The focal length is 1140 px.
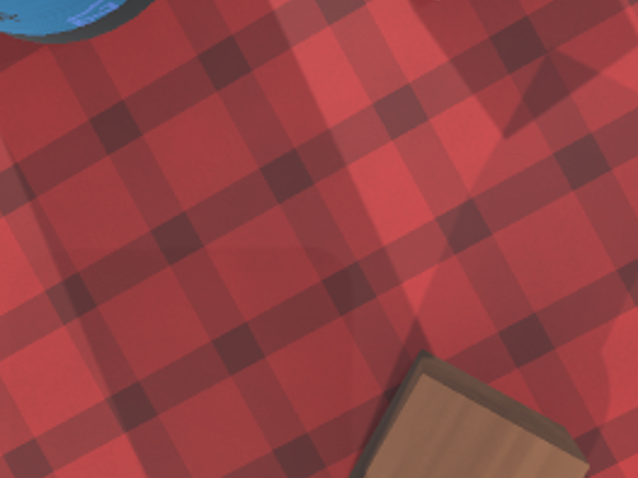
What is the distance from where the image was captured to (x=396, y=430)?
8.74 inches

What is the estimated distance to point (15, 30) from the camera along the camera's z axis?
0.24 m

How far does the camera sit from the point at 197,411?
262mm

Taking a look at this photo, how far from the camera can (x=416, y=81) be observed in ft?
0.84

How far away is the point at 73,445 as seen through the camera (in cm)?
26.5

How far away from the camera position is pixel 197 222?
26.0cm

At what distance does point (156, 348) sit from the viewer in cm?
26.2
